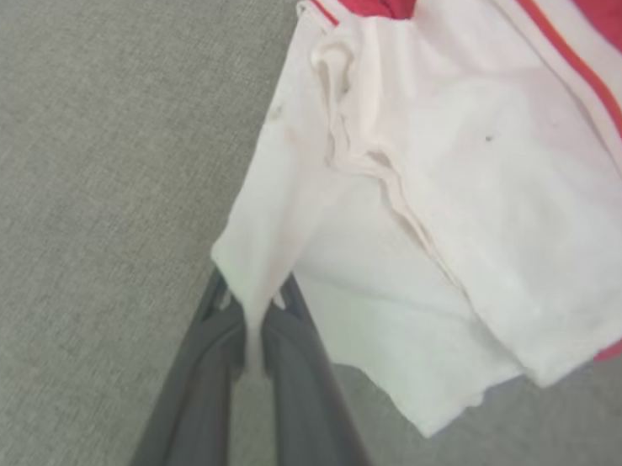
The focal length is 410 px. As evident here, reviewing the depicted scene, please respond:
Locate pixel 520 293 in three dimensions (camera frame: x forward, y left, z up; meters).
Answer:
(0.133, -0.063, -0.019)

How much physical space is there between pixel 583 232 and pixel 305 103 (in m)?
0.096

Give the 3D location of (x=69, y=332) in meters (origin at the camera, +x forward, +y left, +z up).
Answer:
(0.160, 0.100, -0.041)

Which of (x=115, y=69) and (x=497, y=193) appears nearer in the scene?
(x=497, y=193)

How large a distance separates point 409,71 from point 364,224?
5.7 centimetres

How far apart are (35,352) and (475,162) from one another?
0.184 meters

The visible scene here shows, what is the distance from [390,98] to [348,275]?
6.5 centimetres

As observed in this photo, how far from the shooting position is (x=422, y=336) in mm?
148

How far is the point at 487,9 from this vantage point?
15.3 centimetres

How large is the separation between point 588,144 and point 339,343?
4.27 inches

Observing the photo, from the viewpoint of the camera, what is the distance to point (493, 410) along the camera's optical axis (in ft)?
0.532

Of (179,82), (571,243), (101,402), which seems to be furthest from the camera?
(179,82)

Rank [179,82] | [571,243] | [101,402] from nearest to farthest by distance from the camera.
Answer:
[571,243]
[101,402]
[179,82]

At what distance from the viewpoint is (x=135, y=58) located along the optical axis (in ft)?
0.624

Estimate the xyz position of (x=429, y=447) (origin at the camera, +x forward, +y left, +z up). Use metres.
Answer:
(0.158, -0.043, -0.080)

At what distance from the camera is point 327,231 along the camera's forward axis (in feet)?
0.481

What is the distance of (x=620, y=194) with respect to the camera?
0.455 ft

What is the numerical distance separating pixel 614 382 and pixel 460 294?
84mm

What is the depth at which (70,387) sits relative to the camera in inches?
6.11

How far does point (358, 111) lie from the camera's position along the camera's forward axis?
0.148 m

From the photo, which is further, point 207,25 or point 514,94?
point 207,25

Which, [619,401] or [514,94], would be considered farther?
[619,401]

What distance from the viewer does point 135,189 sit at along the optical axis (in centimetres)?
17.4
